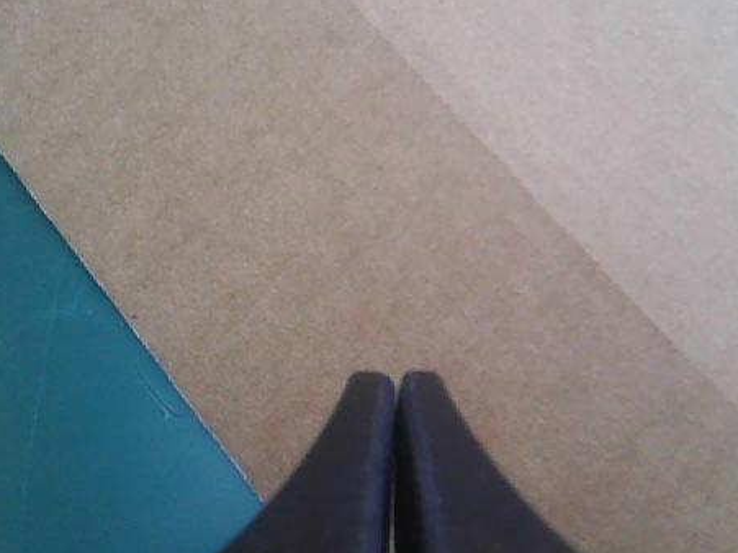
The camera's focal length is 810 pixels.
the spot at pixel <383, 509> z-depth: 89 millimeters
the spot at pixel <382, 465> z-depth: 94 millimeters
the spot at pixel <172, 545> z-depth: 191 millimeters
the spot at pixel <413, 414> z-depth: 103 millimeters
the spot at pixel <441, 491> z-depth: 87 millimeters
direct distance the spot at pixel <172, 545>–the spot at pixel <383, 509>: 117 millimeters
